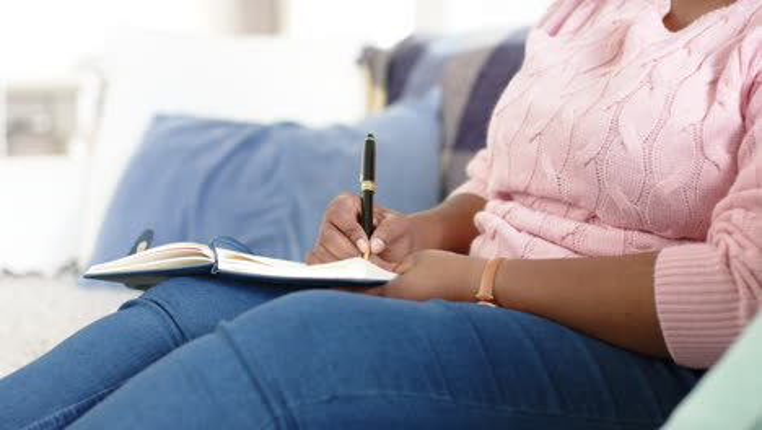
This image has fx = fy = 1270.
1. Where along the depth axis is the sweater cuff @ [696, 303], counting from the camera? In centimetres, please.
98.8
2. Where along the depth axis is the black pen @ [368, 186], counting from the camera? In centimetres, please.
125.7
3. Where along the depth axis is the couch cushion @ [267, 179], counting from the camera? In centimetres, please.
180.7
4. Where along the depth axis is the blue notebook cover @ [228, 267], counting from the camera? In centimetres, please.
108.9
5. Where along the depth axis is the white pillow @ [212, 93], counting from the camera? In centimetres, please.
208.6
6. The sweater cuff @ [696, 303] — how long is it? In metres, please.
0.097
